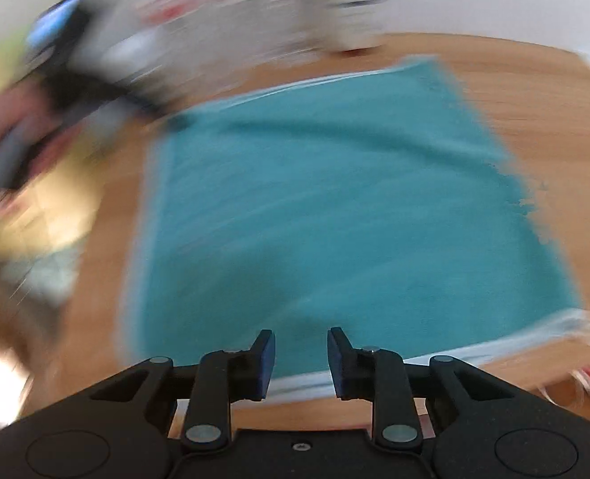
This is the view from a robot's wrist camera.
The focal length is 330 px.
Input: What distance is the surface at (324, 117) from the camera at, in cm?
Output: 36.3 cm
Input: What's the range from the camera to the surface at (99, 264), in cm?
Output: 32.2 cm
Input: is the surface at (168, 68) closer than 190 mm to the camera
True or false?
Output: false
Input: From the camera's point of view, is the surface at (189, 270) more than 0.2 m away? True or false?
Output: true
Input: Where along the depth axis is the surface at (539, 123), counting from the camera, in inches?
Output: 12.5 in
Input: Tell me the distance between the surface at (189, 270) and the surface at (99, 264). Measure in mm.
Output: 123 mm
